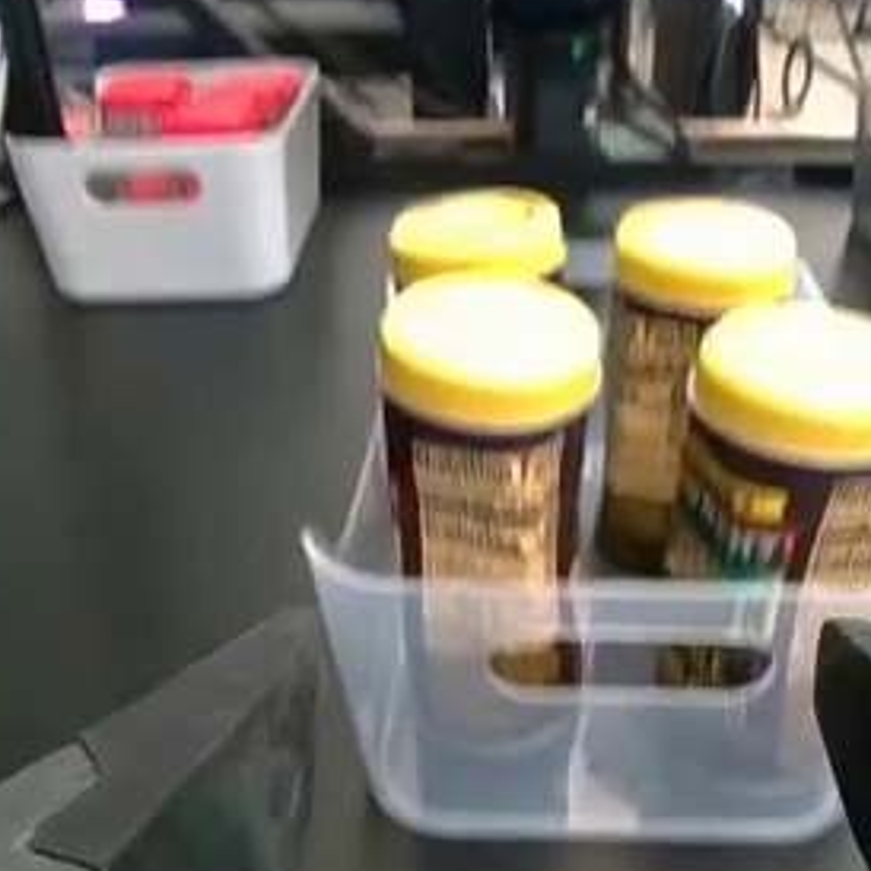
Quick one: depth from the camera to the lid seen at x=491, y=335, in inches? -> 9.1 inches from the camera.
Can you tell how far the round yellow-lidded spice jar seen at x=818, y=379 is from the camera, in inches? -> Estimated at 8.6 inches.
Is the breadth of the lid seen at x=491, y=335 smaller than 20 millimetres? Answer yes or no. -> No
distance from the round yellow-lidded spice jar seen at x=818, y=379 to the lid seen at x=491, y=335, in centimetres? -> approx 7.1 centimetres
